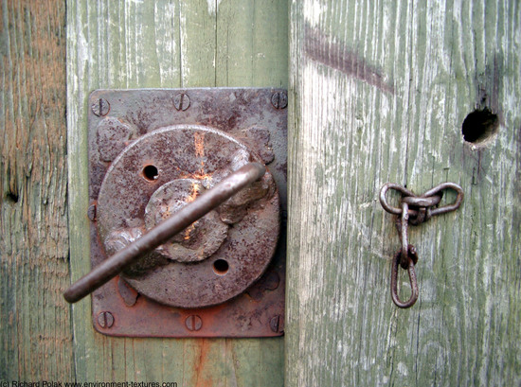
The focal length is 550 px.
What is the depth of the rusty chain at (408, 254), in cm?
35.0
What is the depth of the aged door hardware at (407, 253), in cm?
35.0
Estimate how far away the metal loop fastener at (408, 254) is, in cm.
35.0
